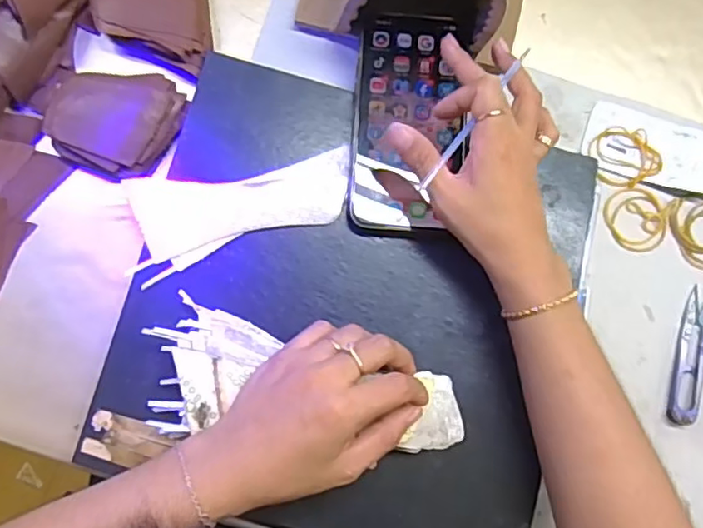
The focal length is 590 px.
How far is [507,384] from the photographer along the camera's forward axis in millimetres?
414

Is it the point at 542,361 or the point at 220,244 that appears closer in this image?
the point at 542,361

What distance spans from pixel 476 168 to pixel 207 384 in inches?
8.49

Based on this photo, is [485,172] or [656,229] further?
[656,229]

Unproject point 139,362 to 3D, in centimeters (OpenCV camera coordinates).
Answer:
(-14.4, 6.7, 39.6)

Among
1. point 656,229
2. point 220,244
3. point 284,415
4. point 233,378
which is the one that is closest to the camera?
point 284,415

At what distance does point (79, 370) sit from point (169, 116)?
19.2cm

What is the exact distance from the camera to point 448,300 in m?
0.42

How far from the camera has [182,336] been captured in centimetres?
37.8

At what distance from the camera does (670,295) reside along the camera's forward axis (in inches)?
17.98

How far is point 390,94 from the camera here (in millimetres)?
429

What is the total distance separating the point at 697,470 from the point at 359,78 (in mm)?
372

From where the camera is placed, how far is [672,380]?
17.58 inches

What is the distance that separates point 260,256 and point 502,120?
0.600ft

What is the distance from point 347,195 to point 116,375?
7.99 inches

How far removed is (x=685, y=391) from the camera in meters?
0.44

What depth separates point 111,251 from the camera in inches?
16.69

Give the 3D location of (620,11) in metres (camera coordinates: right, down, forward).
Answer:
(0.216, -0.203, 0.491)

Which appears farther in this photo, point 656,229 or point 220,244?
point 656,229

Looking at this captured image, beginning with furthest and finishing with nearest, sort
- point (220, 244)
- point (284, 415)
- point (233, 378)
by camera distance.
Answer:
1. point (220, 244)
2. point (233, 378)
3. point (284, 415)

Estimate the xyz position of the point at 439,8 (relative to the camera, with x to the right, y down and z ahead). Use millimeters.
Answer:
(64, -187, 440)

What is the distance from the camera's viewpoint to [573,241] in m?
0.44

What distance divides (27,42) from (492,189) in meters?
0.34
